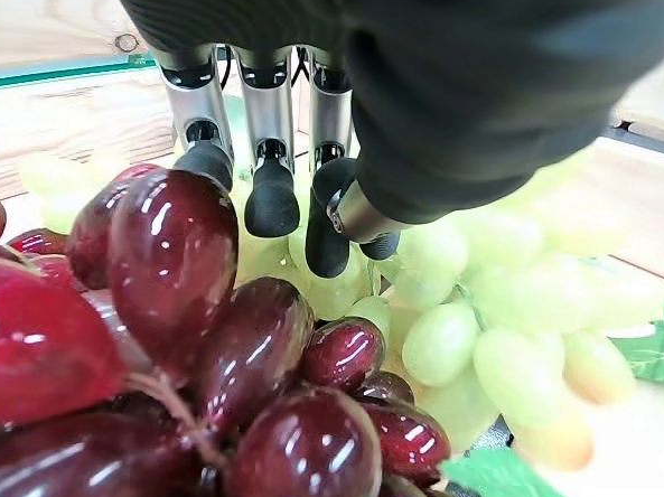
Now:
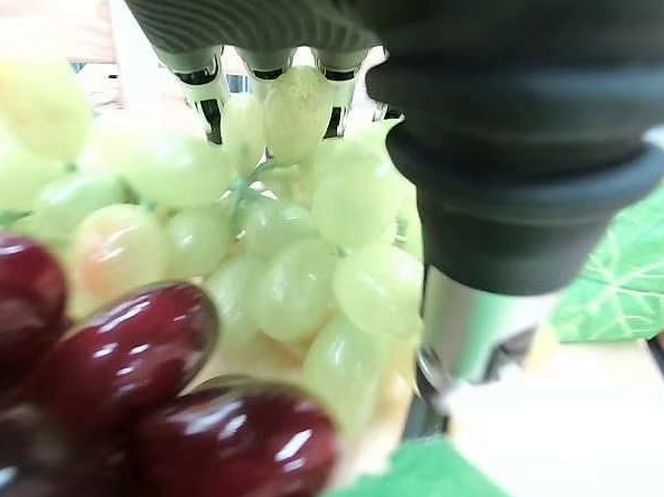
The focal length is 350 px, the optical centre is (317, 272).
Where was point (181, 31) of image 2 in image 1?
on the gripper
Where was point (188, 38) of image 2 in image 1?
on the gripper
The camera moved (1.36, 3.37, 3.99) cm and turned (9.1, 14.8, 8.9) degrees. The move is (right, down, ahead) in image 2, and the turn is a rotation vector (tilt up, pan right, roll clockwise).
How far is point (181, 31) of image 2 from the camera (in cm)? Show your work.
Match in image 1: it moves with the camera, so can't triangulate
Depth: about 8.5 cm
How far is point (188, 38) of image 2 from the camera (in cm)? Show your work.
Match in image 1: it moves with the camera, so can't triangulate
Depth: about 8.8 cm
